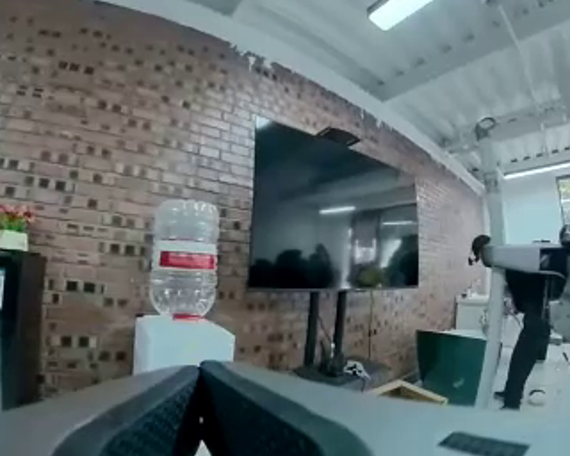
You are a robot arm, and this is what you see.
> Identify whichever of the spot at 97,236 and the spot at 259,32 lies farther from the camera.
The spot at 259,32.
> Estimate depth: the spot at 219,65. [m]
1.47 metres.
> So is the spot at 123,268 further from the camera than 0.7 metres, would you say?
Yes.
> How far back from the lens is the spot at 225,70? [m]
1.49 metres.
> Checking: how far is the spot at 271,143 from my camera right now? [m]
1.13 metres.
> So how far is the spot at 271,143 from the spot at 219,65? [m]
0.79 metres.
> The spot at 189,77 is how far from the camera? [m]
1.32 metres.
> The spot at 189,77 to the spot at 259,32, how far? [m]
0.80 metres.
